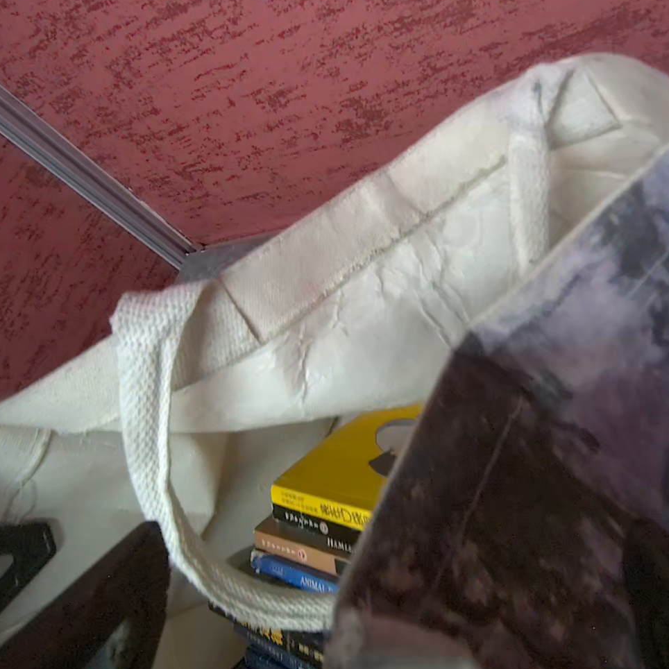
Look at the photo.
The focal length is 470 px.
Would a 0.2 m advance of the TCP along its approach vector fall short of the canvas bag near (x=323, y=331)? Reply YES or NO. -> NO
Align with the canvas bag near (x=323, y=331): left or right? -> left
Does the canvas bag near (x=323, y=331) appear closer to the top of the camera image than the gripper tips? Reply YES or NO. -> YES
